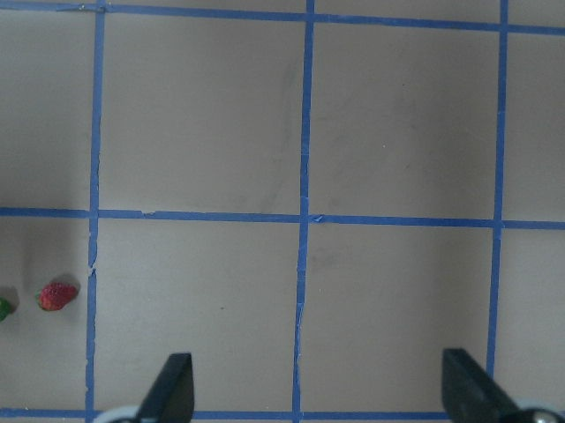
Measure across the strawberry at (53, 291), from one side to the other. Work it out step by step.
Real size ≈ 2.9 cm
Opposite edges: (48, 284), (64, 305)
Apparent size = sqrt((64 - 48)^2 + (305 - 284)^2) = 26 px
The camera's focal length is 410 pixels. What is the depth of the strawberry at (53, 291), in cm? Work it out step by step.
Depth = focal length * real size / apparent size = 410 * 2.9 / 26 = 45.7 cm
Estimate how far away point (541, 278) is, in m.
0.499
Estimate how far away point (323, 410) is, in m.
0.491
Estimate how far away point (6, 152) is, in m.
0.465
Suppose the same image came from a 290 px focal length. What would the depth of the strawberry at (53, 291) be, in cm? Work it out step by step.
Depth = focal length * real size / apparent size = 290 * 2.9 / 26 = 32.3 cm
